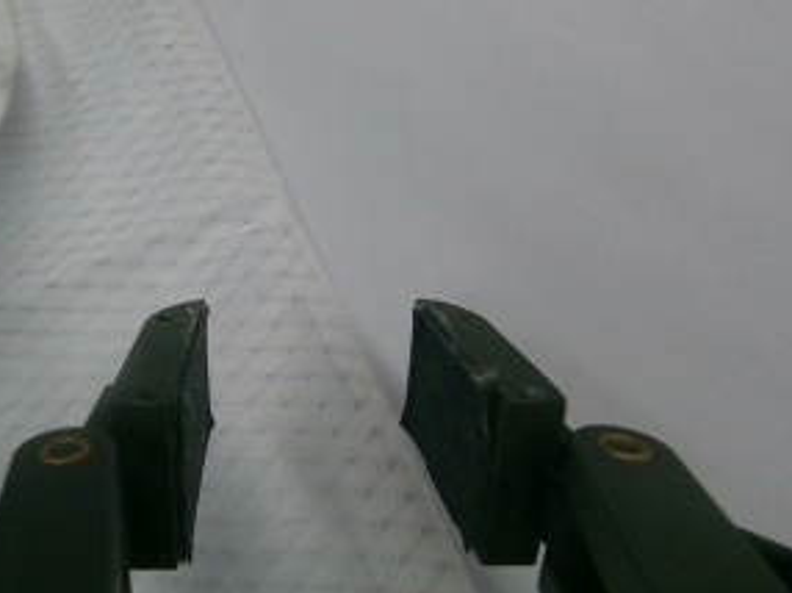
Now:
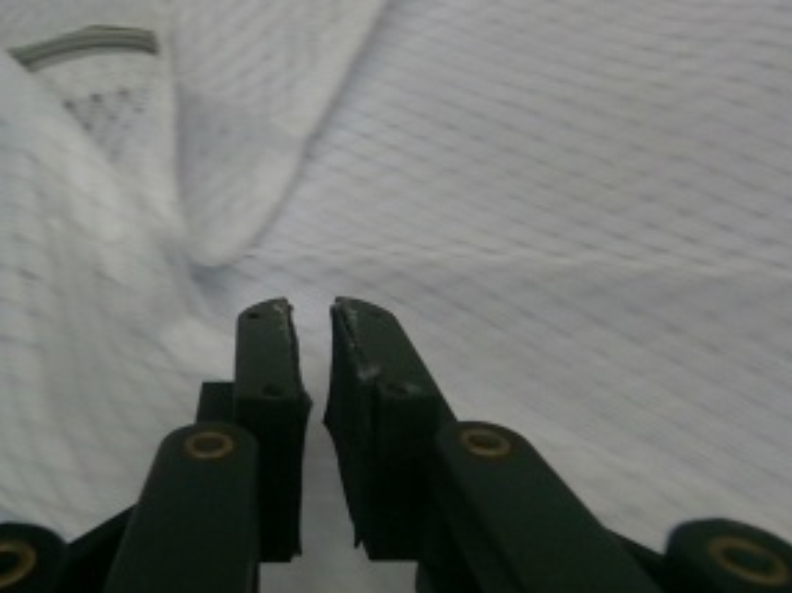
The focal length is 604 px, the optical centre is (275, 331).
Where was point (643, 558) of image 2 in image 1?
on the gripper
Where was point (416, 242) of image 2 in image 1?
hidden
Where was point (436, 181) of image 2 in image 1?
[655, 399]
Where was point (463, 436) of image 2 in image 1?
on the gripper
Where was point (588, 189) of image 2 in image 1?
out of view
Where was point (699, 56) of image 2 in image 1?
out of view
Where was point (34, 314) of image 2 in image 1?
hidden
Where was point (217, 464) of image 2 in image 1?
on the gripper
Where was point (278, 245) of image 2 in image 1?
hidden
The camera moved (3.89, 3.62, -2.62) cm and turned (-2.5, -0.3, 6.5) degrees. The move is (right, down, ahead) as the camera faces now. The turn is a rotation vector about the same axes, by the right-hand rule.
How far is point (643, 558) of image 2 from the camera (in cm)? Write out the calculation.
Same point in image 1: it moves with the camera, so can't triangulate
Depth by eye ≈ 6.2 cm
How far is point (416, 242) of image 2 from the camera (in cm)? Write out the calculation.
Same point in image 1: hidden, so can't triangulate
Depth by eye ≈ 14.2 cm
